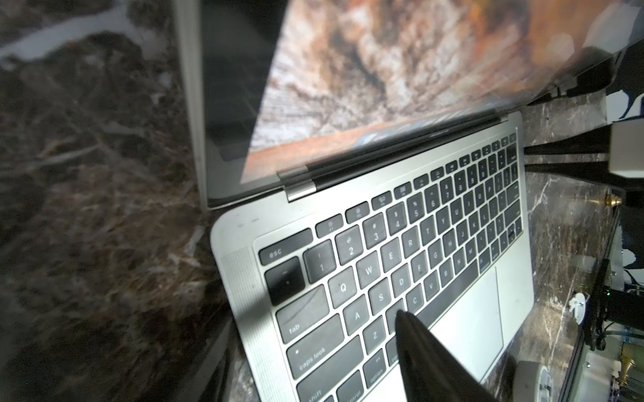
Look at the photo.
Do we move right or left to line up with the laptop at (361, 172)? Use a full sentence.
Horizontally, the laptop at (361, 172) is offset from the gripper to the right.
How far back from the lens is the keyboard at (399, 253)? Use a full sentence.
Along the camera's viewing axis, the keyboard at (399, 253) is 0.141 meters out.
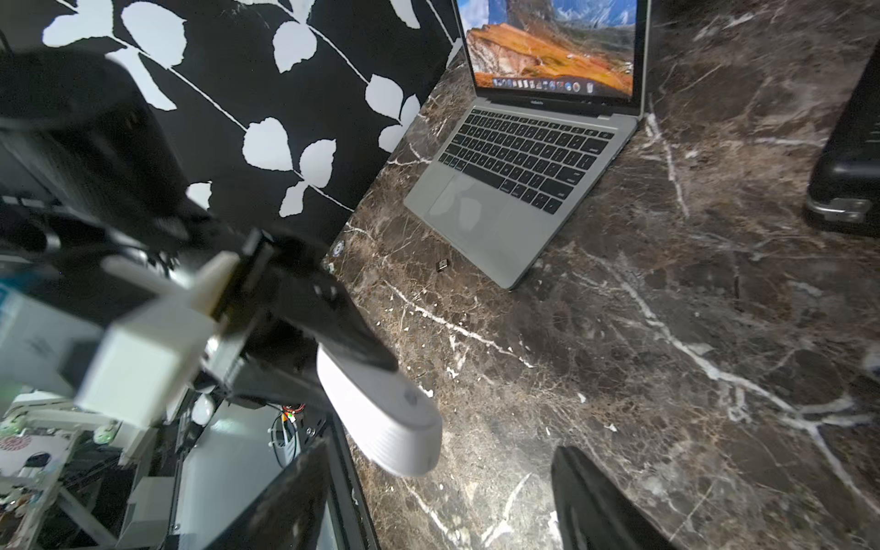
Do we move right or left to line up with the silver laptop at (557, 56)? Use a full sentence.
Horizontally, the silver laptop at (557, 56) is offset from the gripper to the right.
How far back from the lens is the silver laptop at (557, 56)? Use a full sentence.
Along the camera's viewing axis, the silver laptop at (557, 56) is 0.355 meters out.
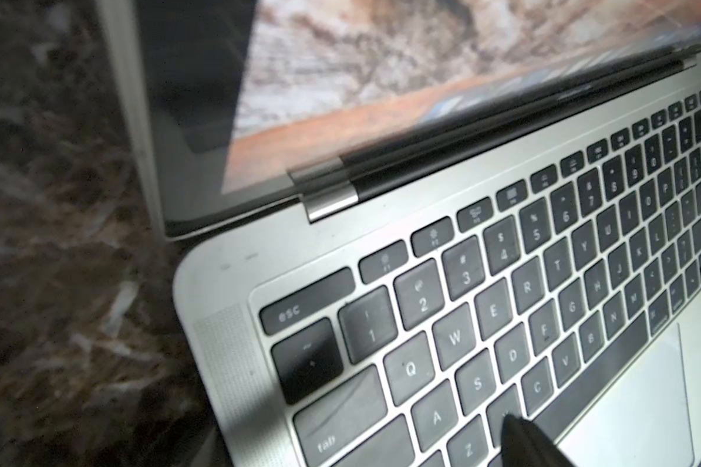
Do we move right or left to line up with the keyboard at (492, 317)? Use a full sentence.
Horizontally, the keyboard at (492, 317) is offset from the gripper to the right.
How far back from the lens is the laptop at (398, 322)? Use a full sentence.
Along the camera's viewing axis, the laptop at (398, 322) is 0.118 meters out.
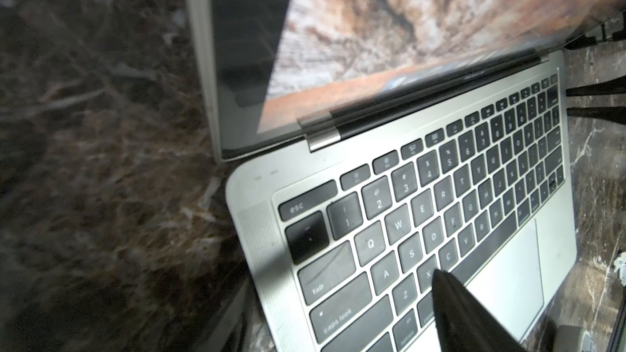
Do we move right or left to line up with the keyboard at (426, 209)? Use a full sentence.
Horizontally, the keyboard at (426, 209) is offset from the gripper to the right.
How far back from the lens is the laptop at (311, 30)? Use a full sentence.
Along the camera's viewing axis, the laptop at (311, 30) is 0.050 meters out.
